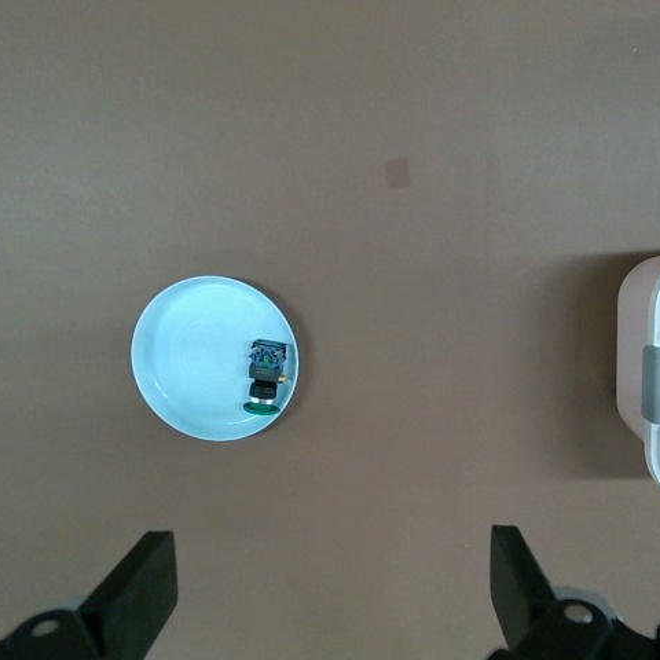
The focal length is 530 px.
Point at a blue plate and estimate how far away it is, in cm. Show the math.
Position in the image: (195, 333)
Edges: (132, 358), (297, 358)
Apparent size = 297 - 132 = 165 px
Actual size ≈ 18.2 cm
Depth = focal length * actual size / apparent size = 530 * 18.2 / 165 = 58.5 cm
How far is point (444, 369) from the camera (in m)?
0.592
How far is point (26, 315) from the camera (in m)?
0.597
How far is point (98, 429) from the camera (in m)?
0.618
